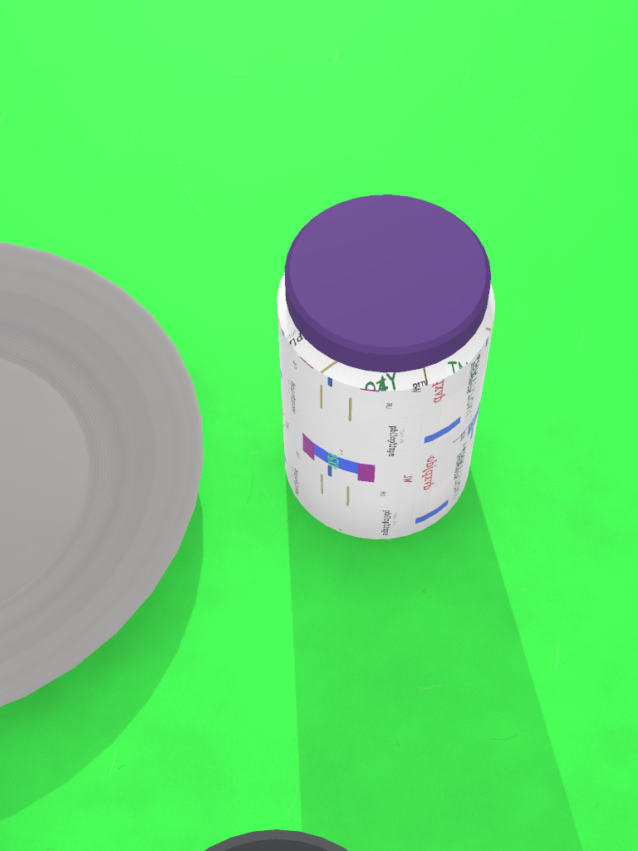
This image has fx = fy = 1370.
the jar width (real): 8cm
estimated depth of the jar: 50cm
